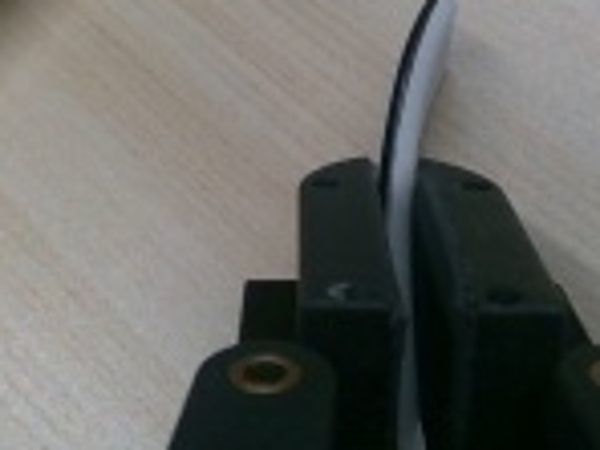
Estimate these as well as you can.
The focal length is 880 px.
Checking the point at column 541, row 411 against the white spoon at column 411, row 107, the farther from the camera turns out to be the white spoon at column 411, row 107.
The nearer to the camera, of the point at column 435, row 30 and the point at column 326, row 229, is the point at column 326, row 229.
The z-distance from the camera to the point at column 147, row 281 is 12.7 centimeters.
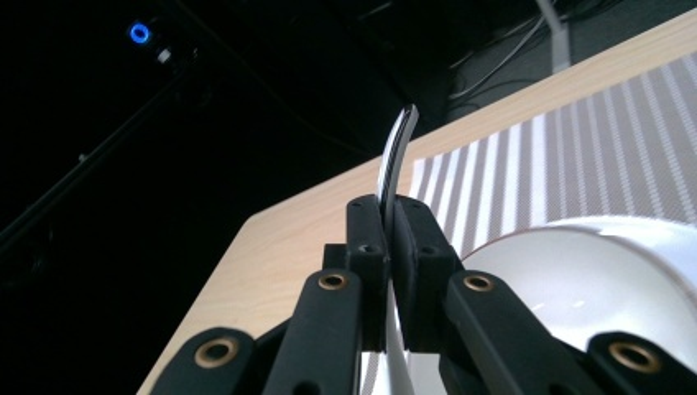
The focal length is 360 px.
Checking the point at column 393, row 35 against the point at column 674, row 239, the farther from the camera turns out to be the point at column 393, row 35.
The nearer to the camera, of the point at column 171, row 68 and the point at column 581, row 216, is the point at column 581, row 216.
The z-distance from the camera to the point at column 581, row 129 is 29.7 centimeters.
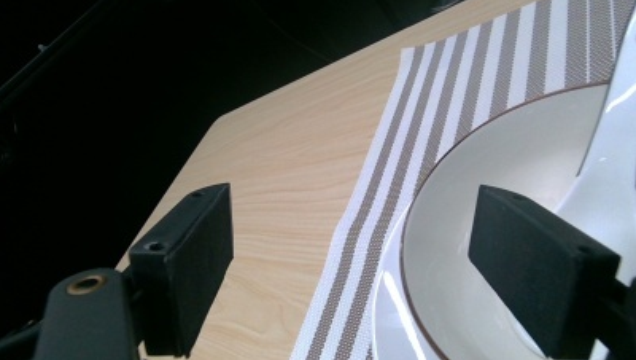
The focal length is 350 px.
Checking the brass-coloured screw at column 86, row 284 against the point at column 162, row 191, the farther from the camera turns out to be the point at column 162, row 191.
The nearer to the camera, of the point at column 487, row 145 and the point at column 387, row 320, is the point at column 487, row 145.
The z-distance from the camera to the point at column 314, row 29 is 158.2 centimeters.
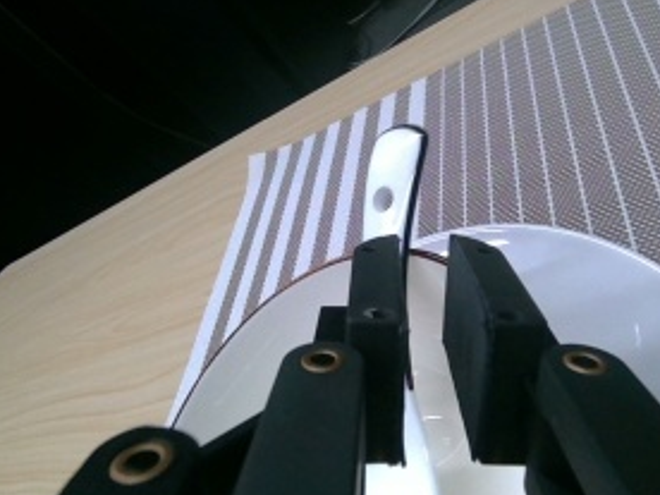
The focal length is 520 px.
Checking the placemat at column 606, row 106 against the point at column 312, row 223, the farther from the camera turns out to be the point at column 312, row 223.
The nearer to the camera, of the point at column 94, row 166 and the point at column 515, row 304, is the point at column 515, row 304.
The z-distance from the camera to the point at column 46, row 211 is 140.2 centimeters.
